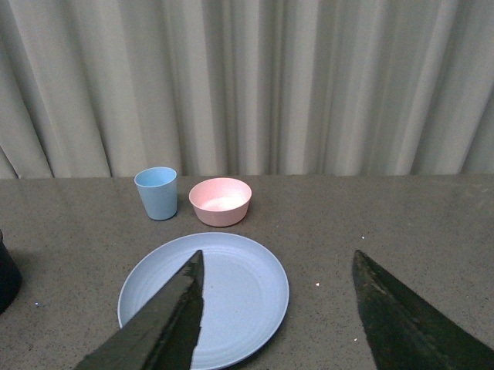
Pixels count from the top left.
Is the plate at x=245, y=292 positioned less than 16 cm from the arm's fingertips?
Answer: No.
